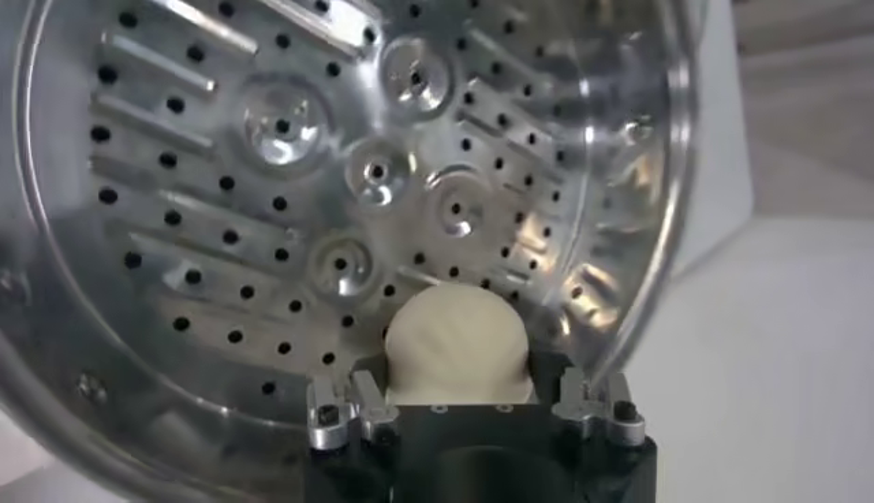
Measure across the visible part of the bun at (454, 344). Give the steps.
True size ≈ 7.2 cm
Endpoints: (385, 344), (527, 344)
Size in the image = 527 - 385 = 142 px
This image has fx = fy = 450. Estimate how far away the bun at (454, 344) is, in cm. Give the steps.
Depth = focal length × true size / size in the image = 450 × 7.2 / 142 = 22.8 cm
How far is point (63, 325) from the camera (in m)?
0.166
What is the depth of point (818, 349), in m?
0.423
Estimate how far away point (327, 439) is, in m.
0.140
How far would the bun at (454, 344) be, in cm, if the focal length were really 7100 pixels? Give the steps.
Depth = focal length × true size / size in the image = 7100 × 7.2 / 142 = 360.0 cm
